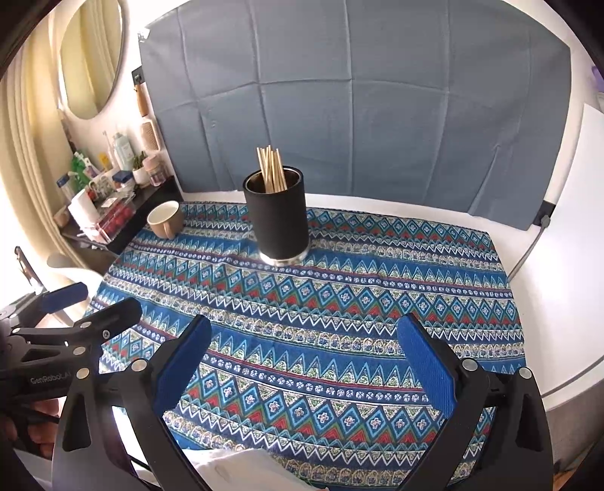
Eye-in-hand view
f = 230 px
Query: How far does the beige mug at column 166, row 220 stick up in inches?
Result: 3 in
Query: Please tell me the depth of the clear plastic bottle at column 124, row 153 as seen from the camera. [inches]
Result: 24 in
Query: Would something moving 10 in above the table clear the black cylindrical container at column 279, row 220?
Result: yep
